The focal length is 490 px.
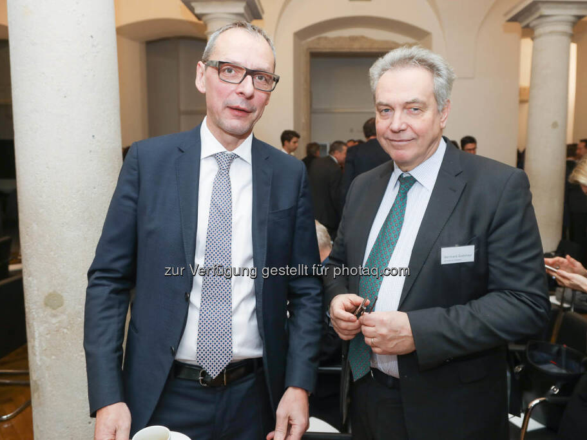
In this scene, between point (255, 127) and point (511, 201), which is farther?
point (255, 127)

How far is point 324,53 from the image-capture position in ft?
31.9

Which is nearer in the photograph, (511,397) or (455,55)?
(511,397)

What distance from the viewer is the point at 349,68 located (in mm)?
12001

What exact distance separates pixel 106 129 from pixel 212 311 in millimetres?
986

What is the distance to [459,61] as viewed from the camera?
867 centimetres

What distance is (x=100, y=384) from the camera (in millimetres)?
1323

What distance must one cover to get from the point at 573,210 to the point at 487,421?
668 centimetres

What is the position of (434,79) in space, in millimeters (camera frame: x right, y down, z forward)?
(427, -425, 1491)

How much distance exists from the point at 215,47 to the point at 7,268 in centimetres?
370

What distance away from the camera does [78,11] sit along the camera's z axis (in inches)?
72.5

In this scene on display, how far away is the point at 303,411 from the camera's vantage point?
57.4 inches

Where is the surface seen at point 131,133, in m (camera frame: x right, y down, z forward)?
(-2.94, -1.57, 8.96)

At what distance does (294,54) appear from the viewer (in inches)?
352

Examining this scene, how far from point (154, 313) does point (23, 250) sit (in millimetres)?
915

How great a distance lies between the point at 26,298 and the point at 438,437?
1.64 m

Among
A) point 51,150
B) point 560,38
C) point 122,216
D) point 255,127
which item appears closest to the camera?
point 122,216

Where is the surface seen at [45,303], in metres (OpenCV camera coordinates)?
(-0.99, 0.34, 1.97)

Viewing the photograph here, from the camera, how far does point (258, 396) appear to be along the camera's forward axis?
4.87 ft

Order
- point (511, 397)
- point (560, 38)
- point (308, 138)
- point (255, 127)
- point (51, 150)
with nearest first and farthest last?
1. point (51, 150)
2. point (511, 397)
3. point (560, 38)
4. point (255, 127)
5. point (308, 138)

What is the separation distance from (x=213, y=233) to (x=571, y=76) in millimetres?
12420

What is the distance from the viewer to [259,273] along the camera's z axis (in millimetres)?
1436

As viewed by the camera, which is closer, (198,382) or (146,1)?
(198,382)
